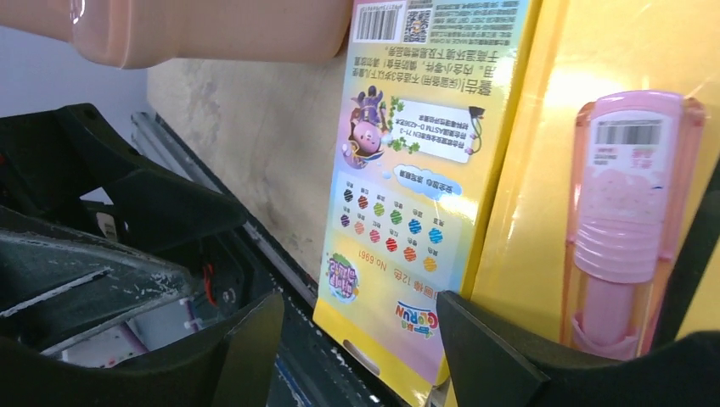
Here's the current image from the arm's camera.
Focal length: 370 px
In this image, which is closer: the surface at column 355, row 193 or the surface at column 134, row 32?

The surface at column 134, row 32

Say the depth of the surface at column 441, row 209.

14.8 centimetres

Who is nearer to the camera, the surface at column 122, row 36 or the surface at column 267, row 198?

The surface at column 122, row 36

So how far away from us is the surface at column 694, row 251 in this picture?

9.3 centimetres

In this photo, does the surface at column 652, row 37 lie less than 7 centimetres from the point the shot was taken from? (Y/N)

N

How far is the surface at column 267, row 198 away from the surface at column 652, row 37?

24.9 centimetres

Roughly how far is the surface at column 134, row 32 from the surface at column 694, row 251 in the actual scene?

18.3 centimetres

